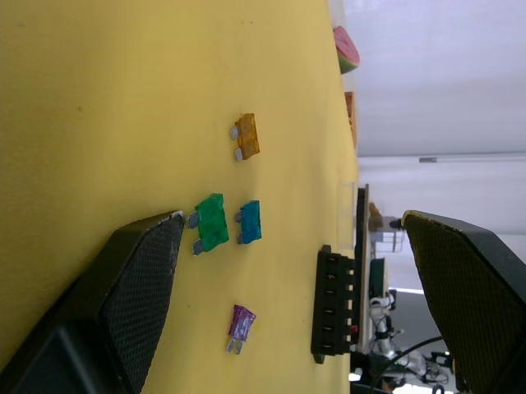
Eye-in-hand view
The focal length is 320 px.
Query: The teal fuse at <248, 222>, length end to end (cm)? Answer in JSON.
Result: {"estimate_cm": 1.9}
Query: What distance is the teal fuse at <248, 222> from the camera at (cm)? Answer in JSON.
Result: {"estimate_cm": 15.3}
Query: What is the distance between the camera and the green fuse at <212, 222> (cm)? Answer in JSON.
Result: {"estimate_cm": 12.0}
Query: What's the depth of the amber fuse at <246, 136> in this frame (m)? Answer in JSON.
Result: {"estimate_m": 0.151}
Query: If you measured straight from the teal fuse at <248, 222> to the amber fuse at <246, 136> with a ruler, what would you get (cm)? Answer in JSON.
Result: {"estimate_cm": 4.0}
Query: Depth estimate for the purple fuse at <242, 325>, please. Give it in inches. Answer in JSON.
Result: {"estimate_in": 5.7}
